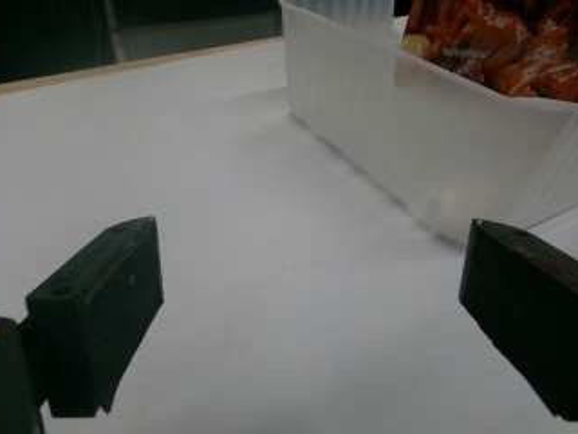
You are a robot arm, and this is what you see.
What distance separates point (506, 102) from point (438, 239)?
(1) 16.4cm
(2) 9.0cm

(2) 9.0cm

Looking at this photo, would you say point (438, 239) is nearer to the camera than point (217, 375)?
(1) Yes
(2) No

(2) No

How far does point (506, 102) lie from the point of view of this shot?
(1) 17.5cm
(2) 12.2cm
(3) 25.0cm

(1) 17.5cm

